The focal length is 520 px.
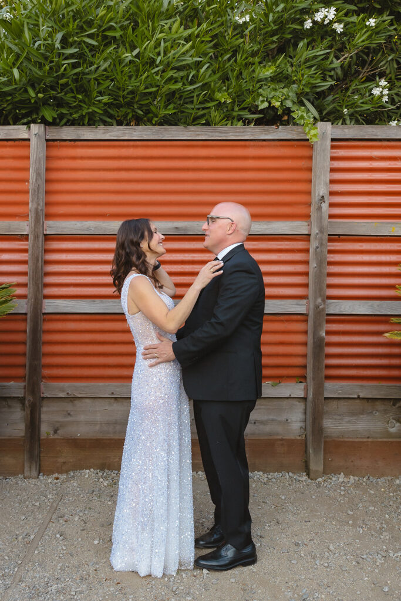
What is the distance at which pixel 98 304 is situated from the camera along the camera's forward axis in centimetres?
443

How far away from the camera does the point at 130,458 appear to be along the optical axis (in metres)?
3.12

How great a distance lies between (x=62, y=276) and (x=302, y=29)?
2.94 metres

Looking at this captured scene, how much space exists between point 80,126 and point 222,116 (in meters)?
1.20

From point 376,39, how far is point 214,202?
6.36 ft

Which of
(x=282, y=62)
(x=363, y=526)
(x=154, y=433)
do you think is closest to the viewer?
(x=154, y=433)

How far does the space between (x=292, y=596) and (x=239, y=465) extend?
0.75 meters

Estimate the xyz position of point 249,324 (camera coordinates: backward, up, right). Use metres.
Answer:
(-3.12, -0.14, 0.29)

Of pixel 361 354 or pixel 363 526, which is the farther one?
pixel 361 354

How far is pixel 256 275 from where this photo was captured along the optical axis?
3.07m

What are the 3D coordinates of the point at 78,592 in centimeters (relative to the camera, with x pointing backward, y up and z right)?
(-288, -162, -68)

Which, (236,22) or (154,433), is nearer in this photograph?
(154,433)

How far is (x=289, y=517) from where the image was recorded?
12.6ft

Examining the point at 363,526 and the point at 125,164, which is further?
the point at 125,164

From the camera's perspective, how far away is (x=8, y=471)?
448 centimetres

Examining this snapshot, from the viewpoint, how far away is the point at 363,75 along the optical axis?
459 centimetres

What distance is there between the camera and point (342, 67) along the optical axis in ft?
15.0

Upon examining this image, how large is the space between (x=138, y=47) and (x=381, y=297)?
9.54ft

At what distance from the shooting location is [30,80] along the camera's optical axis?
13.8 feet

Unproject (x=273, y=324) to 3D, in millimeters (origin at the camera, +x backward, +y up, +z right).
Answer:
(-4465, -210, 632)

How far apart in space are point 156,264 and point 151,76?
1.71 m

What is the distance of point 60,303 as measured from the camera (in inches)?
174

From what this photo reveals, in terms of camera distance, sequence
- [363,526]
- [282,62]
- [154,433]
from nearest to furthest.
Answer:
[154,433]
[363,526]
[282,62]
